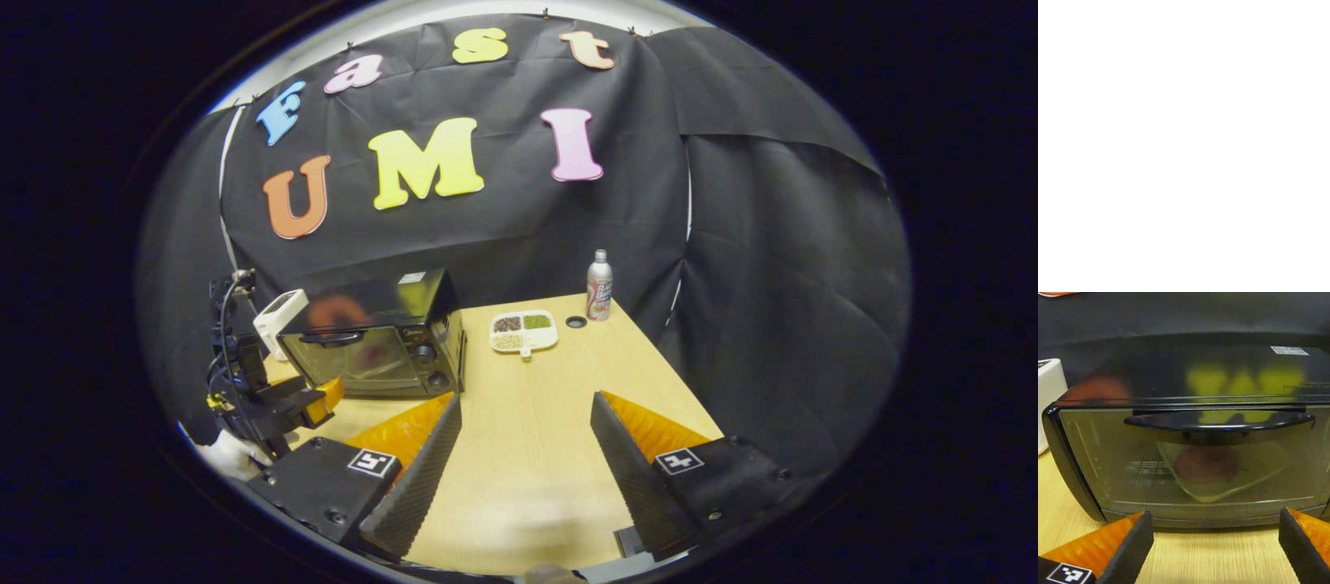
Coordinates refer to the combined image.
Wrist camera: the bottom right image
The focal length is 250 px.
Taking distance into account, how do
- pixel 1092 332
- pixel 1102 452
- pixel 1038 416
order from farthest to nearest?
pixel 1092 332
pixel 1038 416
pixel 1102 452

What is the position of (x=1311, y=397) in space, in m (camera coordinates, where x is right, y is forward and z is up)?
(0.096, 0.168, 0.034)

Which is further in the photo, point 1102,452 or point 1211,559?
point 1211,559

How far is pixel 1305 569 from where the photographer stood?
93 millimetres

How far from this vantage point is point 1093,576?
8.0 cm

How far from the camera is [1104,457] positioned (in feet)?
0.693

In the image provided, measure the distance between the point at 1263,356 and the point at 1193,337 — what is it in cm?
30.1

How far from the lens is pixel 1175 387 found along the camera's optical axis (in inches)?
7.93

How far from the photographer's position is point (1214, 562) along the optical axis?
0.239m

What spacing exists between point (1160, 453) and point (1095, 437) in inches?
2.20

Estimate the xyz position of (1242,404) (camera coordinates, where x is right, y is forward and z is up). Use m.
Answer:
(0.040, 0.167, 0.027)

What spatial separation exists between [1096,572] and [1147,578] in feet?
0.579

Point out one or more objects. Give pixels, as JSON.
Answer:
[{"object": "shut oven", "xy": [1215, 447]}]

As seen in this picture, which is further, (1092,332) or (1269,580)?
(1092,332)

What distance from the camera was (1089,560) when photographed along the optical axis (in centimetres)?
9.5

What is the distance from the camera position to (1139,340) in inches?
21.02

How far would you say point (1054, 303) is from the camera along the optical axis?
1.570 feet

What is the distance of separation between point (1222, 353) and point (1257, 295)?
0.317 metres
